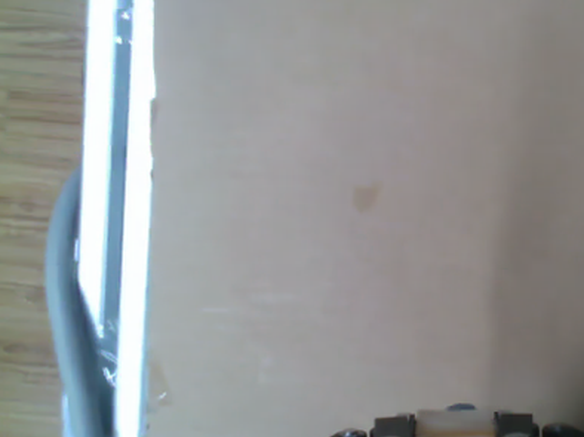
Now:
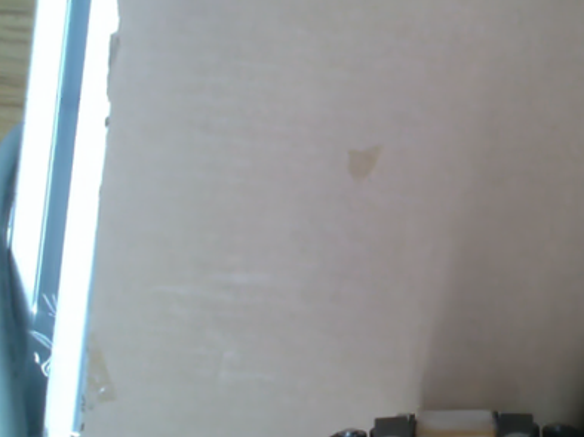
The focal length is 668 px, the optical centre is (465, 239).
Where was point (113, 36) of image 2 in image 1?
[152, 101]
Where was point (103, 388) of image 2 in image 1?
[162, 394]
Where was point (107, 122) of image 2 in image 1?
[152, 174]
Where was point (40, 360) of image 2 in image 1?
[109, 373]
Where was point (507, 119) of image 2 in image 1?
[485, 155]
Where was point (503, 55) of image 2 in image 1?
[479, 101]
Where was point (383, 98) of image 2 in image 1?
[380, 142]
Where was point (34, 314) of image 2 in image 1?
[101, 337]
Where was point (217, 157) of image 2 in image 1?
[245, 199]
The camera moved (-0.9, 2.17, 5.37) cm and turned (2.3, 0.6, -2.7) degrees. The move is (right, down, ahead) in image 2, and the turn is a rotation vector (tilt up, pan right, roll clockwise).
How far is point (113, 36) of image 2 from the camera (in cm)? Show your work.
In image 1: (152, 101)
Lens distortion: small
With the camera's turn undone = (152, 101) rotated by (-2.3, -0.6, 2.7) degrees = (152, 113)
Shift in y = 113 - 36 = 77 px
Pixels from centre = 113 - 239 = -126 px
Depth = (focal length * move down - pixels from centre * move ahead) / shift = (668 * 2.17 - (-126) * 5.37) / 77 = (1449.56 - (-676.62)) / 77 = 2126.18 / 77 = 27.6 cm
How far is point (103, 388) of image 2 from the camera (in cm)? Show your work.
In image 1: (162, 394)
Lens distortion: small
With the camera's turn undone = (162, 394) rotated by (-2.3, -0.6, 2.7) degrees = (143, 408)
Shift in x = 143 - 103 = 40 px
Pixels from centre = 143 - 465 = -322 px
Depth = (focal length * move right - pixels from centre * move ahead) / shift = (668 * (-0.9) - (-322) * 5.37) / 40 = (-601.2 - (-1729.14)) / 40 = 1127.94 / 40 = 28.2 cm
